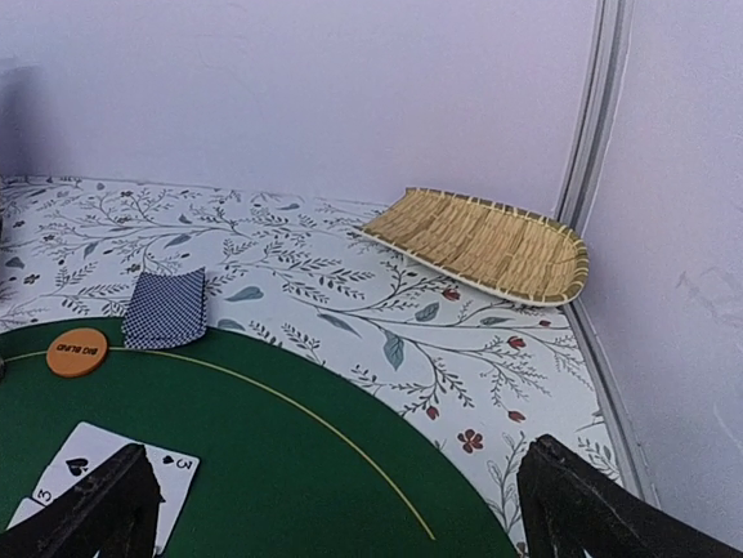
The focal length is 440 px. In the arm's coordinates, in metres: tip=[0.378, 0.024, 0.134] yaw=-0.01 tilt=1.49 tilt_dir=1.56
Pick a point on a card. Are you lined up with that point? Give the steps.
Card: at (89, 445)
Where the gripper would land if lowered straight down: below the image
Offset right in the image ≈ -0.140 m
Offset up in the image ≈ 0.072 m
Image right, in the arm's axes = (cos(yaw), sin(yaw)) = (cos(-0.01), sin(-0.01)) = (1.000, -0.010)
Image up, in the arm's axes = (-sin(yaw), cos(yaw)) = (0.010, 1.000)
Move = offset right * image right + offset up * image up = -0.140 * (1.000, -0.010) + 0.072 * (0.010, 1.000) = (-0.139, 0.073) m
Target = tip + move = (0.378, 0.024) + (-0.139, 0.073) = (0.239, 0.097) m
Distance to move = sqrt((-0.139)^2 + 0.073^2) = 0.157 m
Lined up (within 0.02 m)? 0.157 >= 0.02, so no
